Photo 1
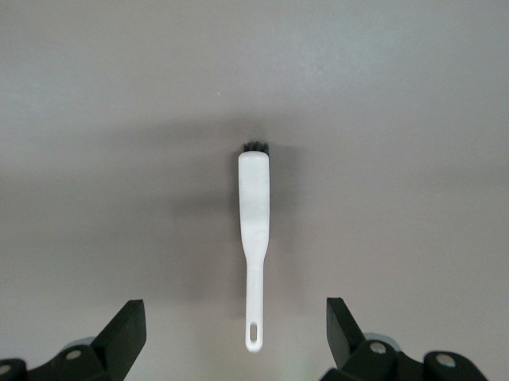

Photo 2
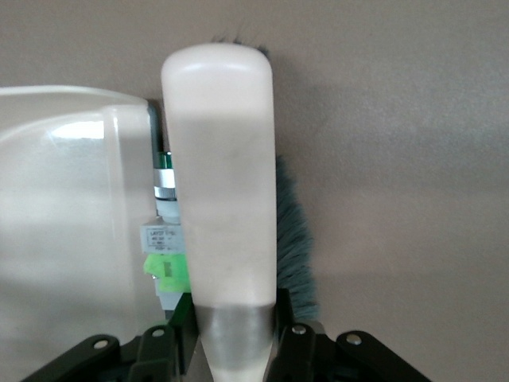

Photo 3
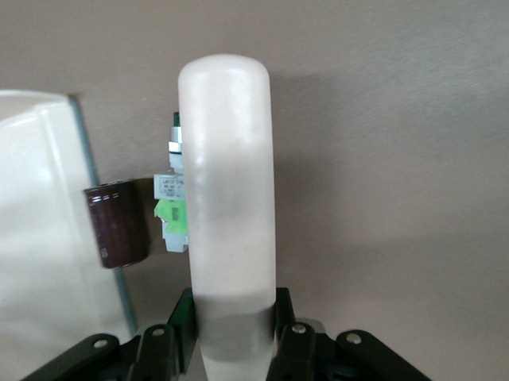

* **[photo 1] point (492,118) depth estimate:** 38.6 cm.
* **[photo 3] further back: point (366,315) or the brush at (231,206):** Point (366,315).
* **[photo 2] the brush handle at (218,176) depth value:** 11.3 cm.
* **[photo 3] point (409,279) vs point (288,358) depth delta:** 9.2 cm.
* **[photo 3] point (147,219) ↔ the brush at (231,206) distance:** 10.2 cm.
